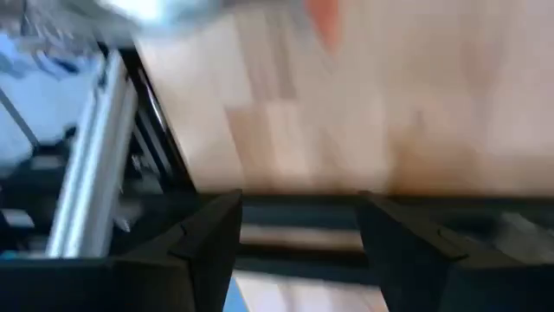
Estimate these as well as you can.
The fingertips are 0.06 m off the table.
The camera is 0.14 m above the table.
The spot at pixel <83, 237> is 0.07 m above the table.
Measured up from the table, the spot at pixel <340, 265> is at 0.02 m.
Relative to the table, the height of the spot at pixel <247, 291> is 0.02 m.
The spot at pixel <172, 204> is 0.02 m above the table.
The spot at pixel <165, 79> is 0.00 m above the table.
